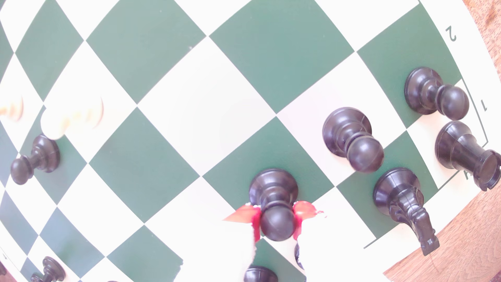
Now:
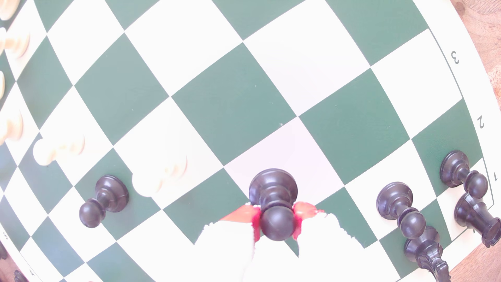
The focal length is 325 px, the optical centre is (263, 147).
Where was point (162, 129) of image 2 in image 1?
[80, 76]
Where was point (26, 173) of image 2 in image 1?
out of view
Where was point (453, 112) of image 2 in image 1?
[410, 19]
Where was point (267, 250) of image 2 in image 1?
[199, 202]
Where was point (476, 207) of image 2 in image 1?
[461, 139]
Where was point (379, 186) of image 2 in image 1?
[324, 115]
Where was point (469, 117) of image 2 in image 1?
[434, 27]
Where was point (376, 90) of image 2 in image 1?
out of view
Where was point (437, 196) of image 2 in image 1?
[406, 127]
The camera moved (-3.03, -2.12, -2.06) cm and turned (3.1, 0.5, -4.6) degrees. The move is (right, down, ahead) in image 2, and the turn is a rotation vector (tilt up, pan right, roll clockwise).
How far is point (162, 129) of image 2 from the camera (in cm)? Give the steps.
Same point in image 1: (80, 76)
Lens distortion: too large to triangulate
Depth by eye: about 12.8 cm
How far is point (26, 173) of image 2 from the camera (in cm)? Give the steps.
Same point in image 1: out of view, so can't triangulate
Depth by eye: about 13.6 cm
